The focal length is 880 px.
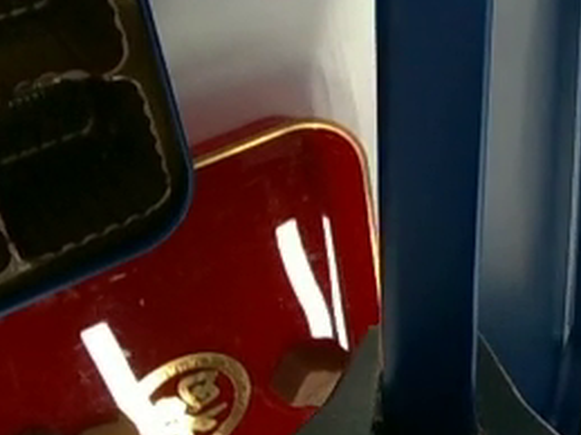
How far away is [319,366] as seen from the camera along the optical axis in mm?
368

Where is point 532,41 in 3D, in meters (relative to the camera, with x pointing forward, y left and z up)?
(0.208, -0.059, 0.043)

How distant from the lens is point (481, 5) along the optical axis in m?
0.084

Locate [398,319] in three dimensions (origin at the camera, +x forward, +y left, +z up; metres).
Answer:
(0.097, -0.012, -0.011)

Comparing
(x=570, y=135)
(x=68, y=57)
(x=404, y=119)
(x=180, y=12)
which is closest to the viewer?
(x=404, y=119)

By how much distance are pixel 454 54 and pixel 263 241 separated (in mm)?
253

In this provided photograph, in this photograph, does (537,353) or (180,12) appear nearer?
(537,353)

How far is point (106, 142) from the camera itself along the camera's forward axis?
27.1 centimetres

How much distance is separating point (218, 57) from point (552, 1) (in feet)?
0.378

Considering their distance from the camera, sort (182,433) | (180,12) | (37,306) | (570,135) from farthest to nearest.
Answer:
(182,433)
(37,306)
(180,12)
(570,135)

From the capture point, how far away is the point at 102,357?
12.90 inches

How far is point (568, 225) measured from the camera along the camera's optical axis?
0.872 feet

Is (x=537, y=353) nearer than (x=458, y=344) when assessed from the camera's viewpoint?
No

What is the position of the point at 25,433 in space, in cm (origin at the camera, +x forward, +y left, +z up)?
(32.7, 9.1, -7.6)

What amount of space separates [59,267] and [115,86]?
50mm

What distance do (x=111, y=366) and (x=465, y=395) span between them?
250 millimetres

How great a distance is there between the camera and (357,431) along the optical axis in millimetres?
94

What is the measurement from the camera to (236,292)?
0.343m

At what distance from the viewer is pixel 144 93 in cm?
22.8

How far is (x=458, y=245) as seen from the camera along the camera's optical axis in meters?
0.092

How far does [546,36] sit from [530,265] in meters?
0.061

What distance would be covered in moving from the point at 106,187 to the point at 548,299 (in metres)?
0.132
